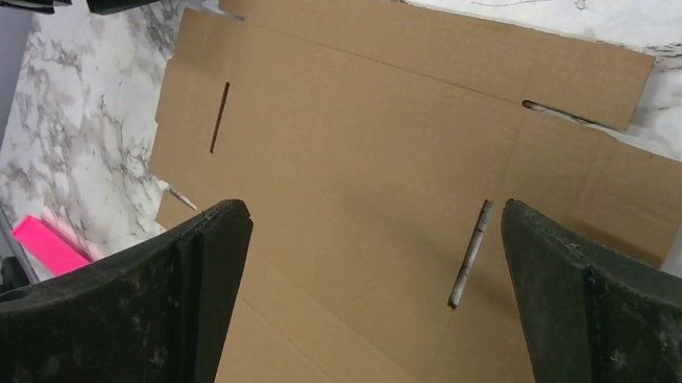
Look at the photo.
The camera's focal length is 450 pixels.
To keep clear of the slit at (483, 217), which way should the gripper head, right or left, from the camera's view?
left

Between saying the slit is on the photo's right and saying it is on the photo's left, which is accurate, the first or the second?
the first

